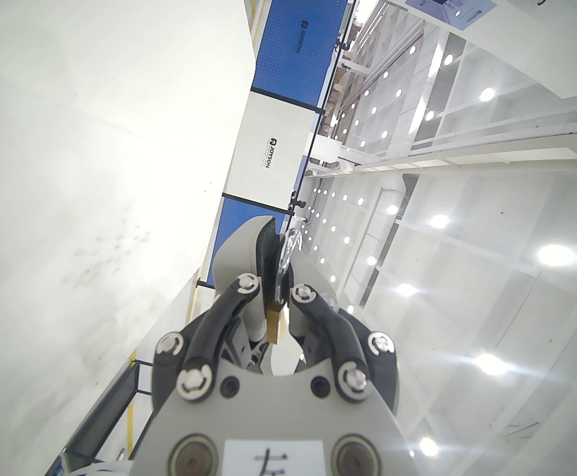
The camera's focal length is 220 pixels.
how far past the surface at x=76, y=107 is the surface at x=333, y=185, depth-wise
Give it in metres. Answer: 10.58 meters more distance.
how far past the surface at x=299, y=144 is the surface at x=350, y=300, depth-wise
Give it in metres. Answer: 6.45 meters more distance.
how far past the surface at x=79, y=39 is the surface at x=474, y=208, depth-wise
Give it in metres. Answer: 6.08 meters more distance.
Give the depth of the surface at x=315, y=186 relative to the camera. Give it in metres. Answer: Close to 11.15 meters.
